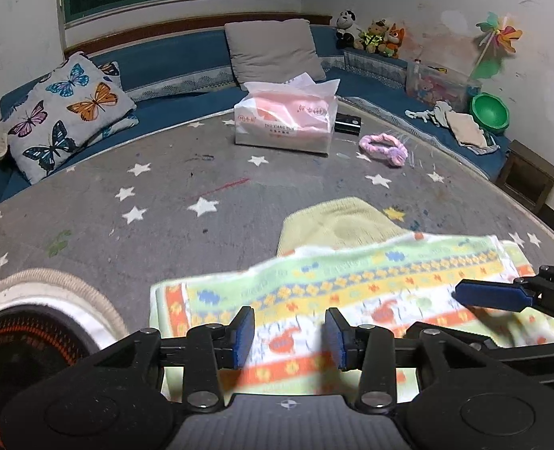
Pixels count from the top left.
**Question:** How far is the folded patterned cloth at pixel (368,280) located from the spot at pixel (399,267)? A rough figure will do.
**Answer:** Around 29 mm, point to point.

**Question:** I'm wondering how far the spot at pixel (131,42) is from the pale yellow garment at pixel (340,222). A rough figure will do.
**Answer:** 1863 mm

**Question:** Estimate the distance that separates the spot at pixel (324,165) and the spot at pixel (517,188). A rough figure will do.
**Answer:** Looks like 1534 mm.

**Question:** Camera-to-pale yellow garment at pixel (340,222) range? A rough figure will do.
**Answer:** The depth is 239 mm.

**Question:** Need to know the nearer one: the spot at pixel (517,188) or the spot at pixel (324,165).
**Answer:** It's the spot at pixel (324,165).

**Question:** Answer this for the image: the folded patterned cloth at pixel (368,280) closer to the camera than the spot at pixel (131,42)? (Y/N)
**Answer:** Y

